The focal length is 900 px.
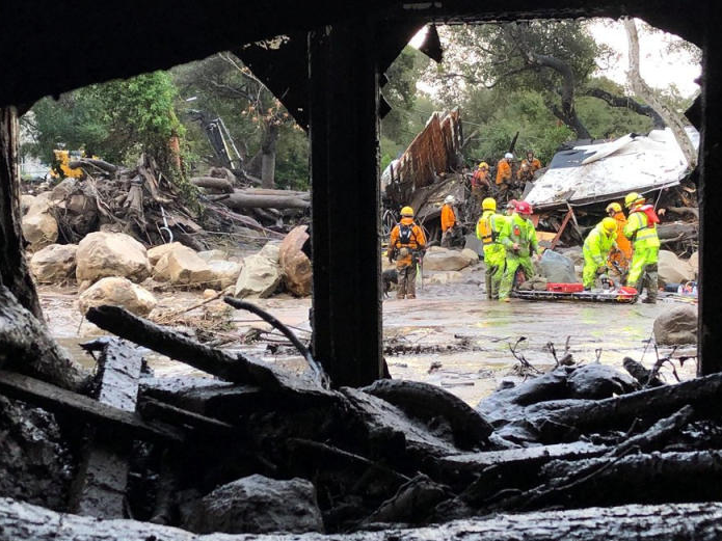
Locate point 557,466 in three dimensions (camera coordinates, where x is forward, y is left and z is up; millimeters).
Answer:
(2929, -632, -633)

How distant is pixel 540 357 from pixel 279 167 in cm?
2287

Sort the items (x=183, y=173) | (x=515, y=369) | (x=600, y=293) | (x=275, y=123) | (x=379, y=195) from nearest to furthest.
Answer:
(x=379, y=195), (x=515, y=369), (x=600, y=293), (x=183, y=173), (x=275, y=123)

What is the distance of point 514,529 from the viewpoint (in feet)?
5.48

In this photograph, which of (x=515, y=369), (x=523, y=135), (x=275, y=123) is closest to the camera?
(x=515, y=369)

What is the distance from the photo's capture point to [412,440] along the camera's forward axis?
328 centimetres

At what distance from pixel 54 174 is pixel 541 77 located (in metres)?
19.7

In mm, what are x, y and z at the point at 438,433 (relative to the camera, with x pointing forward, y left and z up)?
(3595, -309, -649)

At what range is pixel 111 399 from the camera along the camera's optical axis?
3487mm

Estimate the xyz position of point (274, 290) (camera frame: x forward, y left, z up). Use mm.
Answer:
(16957, 1628, -372)

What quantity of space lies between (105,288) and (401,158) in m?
11.1

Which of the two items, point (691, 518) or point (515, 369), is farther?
point (515, 369)

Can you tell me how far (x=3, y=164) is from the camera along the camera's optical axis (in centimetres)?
483

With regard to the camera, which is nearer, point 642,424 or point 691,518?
point 691,518

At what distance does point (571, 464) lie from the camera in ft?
9.57

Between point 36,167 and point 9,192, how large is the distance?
81.9ft

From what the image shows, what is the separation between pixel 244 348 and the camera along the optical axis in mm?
10827

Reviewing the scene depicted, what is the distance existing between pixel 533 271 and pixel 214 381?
14.3 meters

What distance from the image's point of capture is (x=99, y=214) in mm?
20522

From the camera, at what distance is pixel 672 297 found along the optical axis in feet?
55.3

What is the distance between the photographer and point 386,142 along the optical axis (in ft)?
129

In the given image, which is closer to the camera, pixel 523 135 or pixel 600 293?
pixel 600 293

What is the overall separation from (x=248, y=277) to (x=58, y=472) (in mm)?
13953
